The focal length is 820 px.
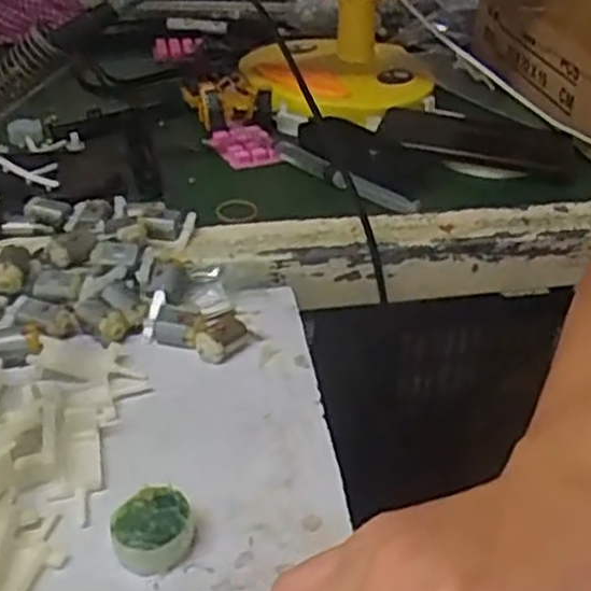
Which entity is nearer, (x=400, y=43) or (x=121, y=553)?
(x=121, y=553)

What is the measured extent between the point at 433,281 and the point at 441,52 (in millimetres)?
411

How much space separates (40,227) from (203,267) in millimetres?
112

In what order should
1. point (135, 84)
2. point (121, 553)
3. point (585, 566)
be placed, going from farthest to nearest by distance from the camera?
point (135, 84) → point (121, 553) → point (585, 566)

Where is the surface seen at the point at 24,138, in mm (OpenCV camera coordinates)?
(-215, -127, 677)

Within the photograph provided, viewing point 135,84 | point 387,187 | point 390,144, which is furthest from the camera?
point 135,84

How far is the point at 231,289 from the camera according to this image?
523 millimetres

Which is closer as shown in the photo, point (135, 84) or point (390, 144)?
point (390, 144)

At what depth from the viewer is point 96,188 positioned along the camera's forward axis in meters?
0.62

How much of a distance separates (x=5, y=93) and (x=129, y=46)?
31.7 cm

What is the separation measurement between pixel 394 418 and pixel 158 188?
0.51 meters

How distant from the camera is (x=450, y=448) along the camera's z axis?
3.293ft

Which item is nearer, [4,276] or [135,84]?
[4,276]

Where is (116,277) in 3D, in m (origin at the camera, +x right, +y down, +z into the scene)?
(-0.105, -0.012, 0.504)

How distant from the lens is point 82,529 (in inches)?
15.10

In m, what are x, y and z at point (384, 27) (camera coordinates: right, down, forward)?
(0.103, -0.311, 0.925)

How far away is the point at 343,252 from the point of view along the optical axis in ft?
1.79

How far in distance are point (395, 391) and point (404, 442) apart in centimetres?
6.3

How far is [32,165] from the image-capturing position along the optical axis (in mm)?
613

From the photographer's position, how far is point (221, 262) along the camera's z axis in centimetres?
53.2

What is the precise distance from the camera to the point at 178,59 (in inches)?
33.39

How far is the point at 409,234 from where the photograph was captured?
1.847 ft

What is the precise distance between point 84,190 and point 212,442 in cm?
25.9
